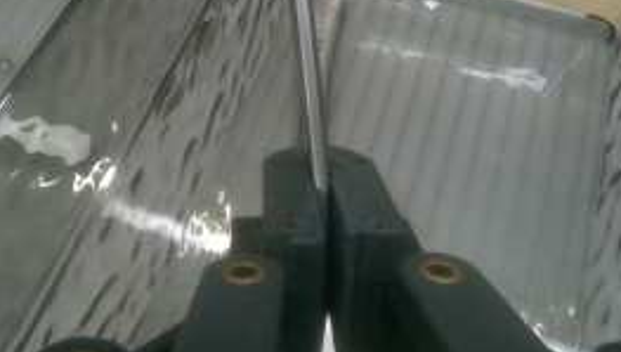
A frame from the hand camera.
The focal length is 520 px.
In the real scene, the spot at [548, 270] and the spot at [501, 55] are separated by 0.098 meters, point to point.
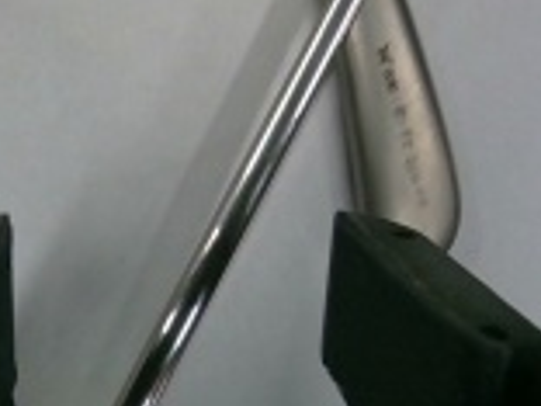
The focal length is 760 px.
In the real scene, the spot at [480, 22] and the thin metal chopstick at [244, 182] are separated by 0.053 meters, point to point.
